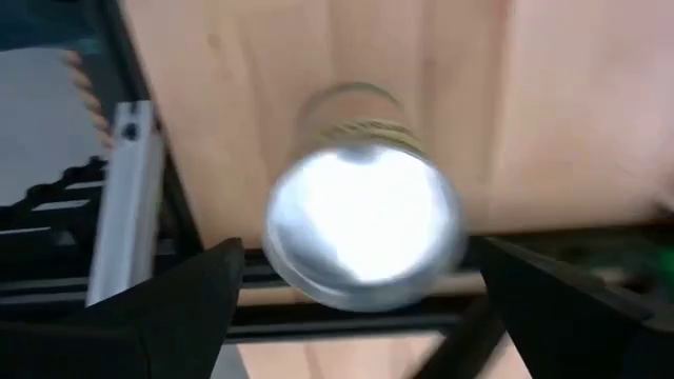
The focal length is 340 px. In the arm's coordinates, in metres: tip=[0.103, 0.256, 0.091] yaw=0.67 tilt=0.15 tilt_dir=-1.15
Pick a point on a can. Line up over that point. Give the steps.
Can: pixel (363, 237)
Going straight down, the gripper lands at: (366, 236)
Error right in the picture ≈ -0.001 m
Error up in the picture ≈ -0.001 m
Picture right, in the arm's axes = (cos(yaw), sin(yaw)) = (cos(0.67), sin(0.67)) = (0.784, 0.621)
Picture up, in the arm's axes = (-sin(yaw), cos(yaw)) = (-0.621, 0.784)
Move = error right * picture right + error up * picture up = -0.001 * (0.784, 0.621) + (-0.001) * (-0.621, 0.784) = (0.000, -0.001) m
Goal = tip + move = (0.103, 0.256) + (0.000, -0.001) = (0.103, 0.255) m
Length of the move = sqrt(0.000^2 + (-0.001)^2) = 0.001 m
Lined up already (within 0.02 m)? 0.001 < 0.02, so yes
